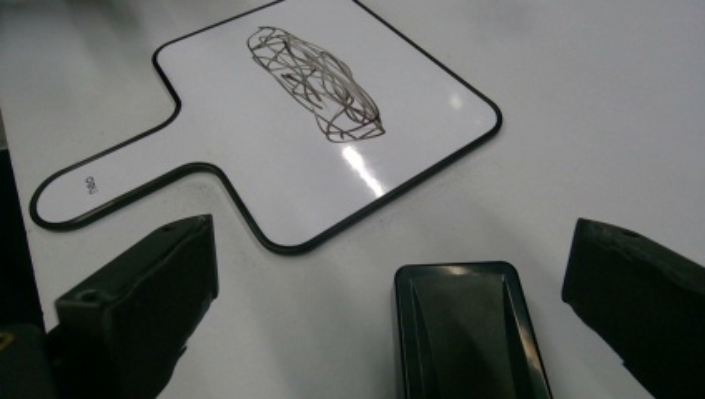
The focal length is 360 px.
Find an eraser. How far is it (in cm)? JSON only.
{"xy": [471, 331], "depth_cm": 13.0}
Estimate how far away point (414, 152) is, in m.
0.20
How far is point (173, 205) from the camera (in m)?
0.20
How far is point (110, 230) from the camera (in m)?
0.19
